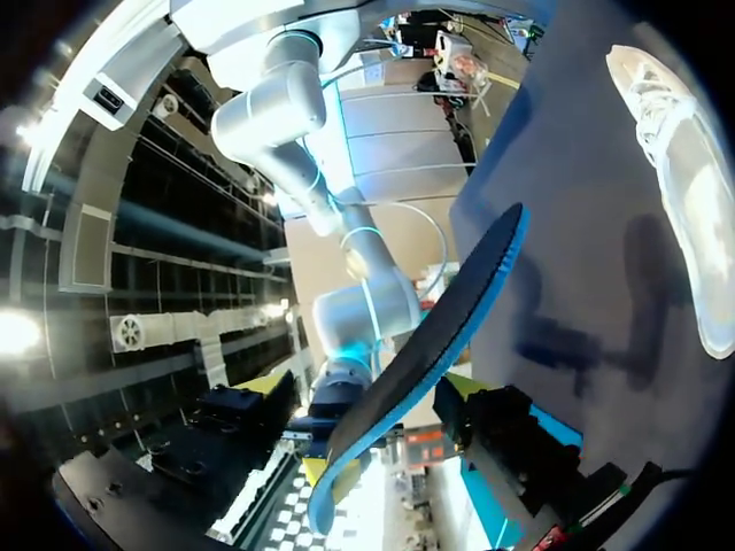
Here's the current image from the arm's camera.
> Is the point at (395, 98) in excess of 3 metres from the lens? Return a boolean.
False
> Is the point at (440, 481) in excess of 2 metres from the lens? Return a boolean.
True
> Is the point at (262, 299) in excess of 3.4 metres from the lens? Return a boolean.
True
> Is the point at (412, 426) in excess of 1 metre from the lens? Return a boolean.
True
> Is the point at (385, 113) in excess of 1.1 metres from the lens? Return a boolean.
True
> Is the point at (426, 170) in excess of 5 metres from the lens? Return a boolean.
False
